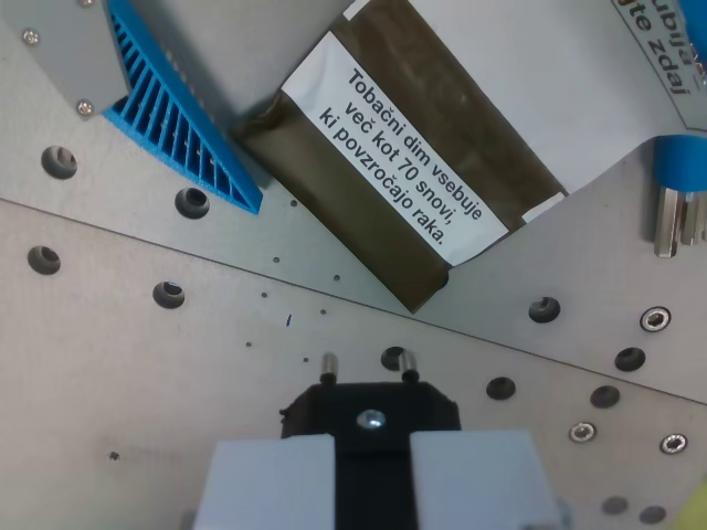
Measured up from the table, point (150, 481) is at 0 millimetres.
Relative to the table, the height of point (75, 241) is 0 millimetres.
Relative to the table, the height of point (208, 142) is 30 millimetres.
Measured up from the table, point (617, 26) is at 30 millimetres.
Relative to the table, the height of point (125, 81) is 38 millimetres.
